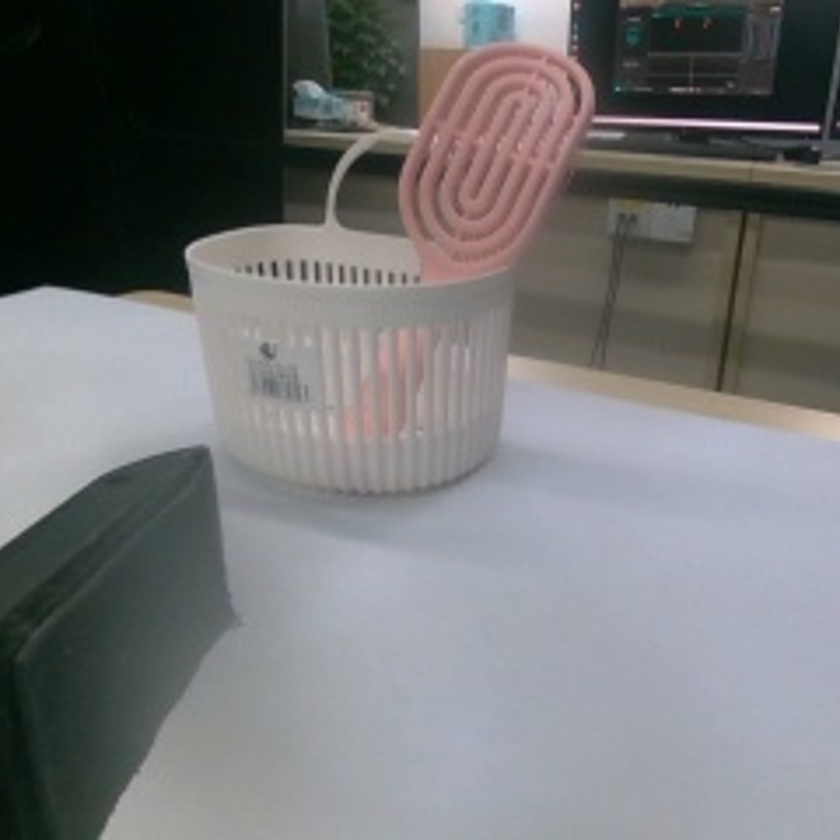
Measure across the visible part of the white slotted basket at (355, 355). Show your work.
Physical span ≈ 14.1 cm
Edge pixels: (205, 347), (512, 293)
Span in the image = √((512 - 205)² + (347 - 293)²) = 312 px
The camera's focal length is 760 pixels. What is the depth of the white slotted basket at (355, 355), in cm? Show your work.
Distance from the camera = focal length × physical span / span in the image = 760 × 14.1 / 312 = 34.3 cm
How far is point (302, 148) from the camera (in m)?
1.388
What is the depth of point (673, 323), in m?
1.538
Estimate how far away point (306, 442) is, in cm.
33.9
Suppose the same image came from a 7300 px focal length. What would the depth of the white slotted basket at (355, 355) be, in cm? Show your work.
Distance from the camera = focal length × physical span / span in the image = 7300 × 14.1 / 312 = 329.9 cm
